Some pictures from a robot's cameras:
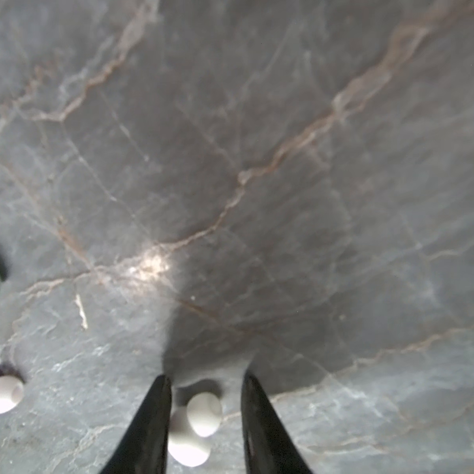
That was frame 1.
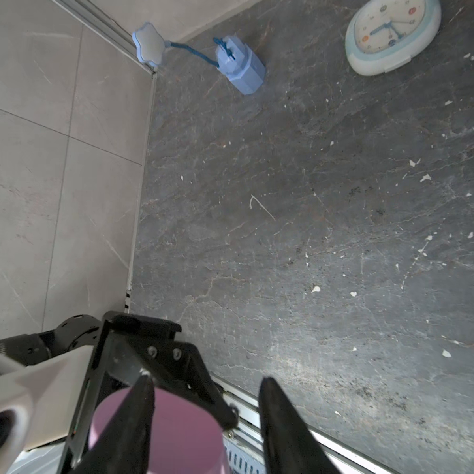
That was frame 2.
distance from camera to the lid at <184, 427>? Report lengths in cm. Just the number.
11.1

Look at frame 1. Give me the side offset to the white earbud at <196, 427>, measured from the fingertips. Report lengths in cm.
0.3 left

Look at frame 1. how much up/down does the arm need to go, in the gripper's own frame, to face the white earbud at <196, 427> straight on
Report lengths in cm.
1.1 down

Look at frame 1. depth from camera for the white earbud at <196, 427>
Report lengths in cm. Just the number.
9.4

